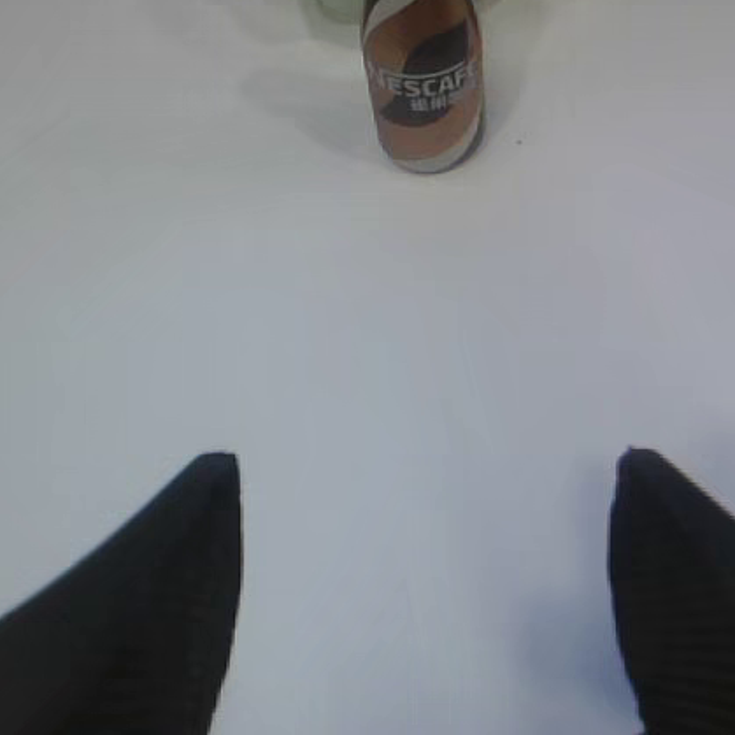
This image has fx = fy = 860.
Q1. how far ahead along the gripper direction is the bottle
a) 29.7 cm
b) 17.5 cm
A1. a) 29.7 cm

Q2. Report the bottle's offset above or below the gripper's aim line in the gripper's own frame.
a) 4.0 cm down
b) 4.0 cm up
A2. b) 4.0 cm up

